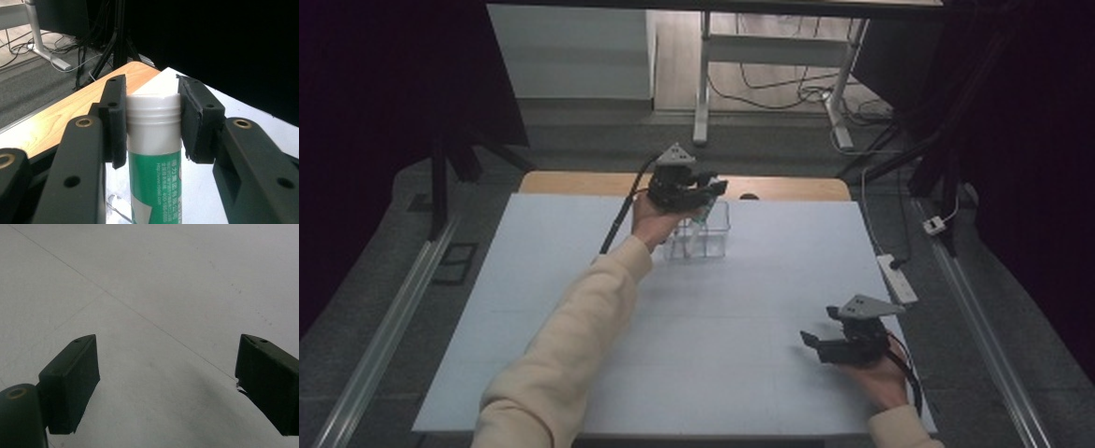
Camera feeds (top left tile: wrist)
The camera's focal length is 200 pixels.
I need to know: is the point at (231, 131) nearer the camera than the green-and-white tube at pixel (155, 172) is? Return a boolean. True
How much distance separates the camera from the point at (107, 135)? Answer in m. Roughly 0.083m
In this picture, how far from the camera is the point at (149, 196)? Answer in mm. Roughly 102mm
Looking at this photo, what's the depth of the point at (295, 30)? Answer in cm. Roughly 88.5cm
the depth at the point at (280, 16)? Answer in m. Roughly 0.885m
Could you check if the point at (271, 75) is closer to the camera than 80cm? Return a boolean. False
